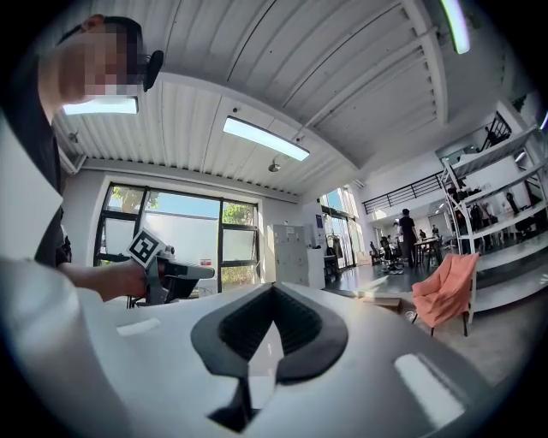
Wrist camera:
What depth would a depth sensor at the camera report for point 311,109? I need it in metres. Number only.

1.3

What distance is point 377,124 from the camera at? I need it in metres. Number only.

1.4

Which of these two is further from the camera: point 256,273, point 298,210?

point 298,210

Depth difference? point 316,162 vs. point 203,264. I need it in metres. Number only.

0.4

